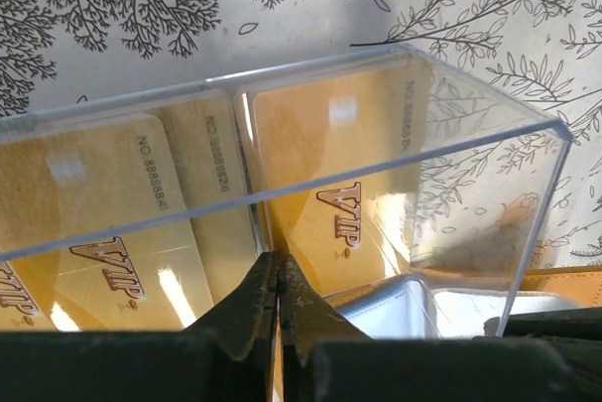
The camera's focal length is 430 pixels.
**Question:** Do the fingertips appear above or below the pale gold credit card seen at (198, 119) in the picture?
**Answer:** below

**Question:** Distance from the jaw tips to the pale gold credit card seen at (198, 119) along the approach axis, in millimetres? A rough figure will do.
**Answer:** 19

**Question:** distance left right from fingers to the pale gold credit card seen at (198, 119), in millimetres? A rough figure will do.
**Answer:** left 23

